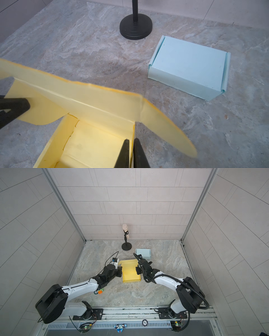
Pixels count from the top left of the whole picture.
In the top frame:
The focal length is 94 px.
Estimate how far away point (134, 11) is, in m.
0.29
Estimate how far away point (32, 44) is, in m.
0.36
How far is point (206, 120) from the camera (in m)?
0.20
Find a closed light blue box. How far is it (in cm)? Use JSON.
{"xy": [189, 67], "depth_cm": 20.8}
